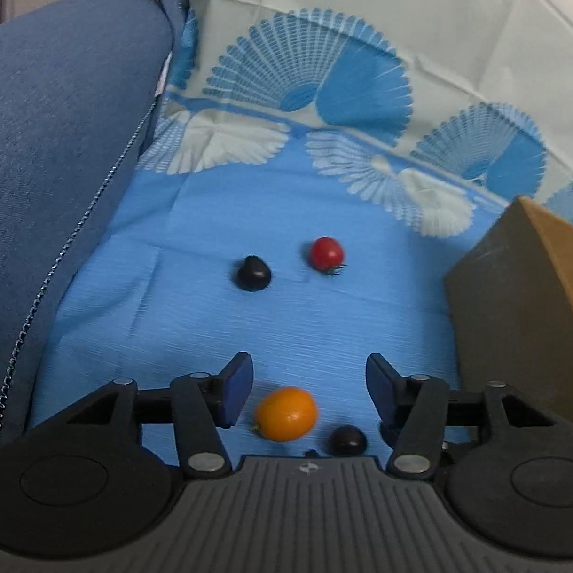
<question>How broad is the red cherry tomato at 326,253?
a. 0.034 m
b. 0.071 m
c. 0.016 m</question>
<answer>a. 0.034 m</answer>
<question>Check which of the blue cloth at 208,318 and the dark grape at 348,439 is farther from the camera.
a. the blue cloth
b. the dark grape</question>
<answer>a. the blue cloth</answer>
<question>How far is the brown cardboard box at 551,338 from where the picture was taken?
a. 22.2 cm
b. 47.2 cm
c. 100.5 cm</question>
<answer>a. 22.2 cm</answer>
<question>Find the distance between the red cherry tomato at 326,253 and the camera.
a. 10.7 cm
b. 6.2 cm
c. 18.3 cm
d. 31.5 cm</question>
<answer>d. 31.5 cm</answer>
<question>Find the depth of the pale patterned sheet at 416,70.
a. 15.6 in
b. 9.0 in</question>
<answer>a. 15.6 in</answer>
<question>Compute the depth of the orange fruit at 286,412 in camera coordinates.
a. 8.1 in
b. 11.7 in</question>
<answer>a. 8.1 in</answer>
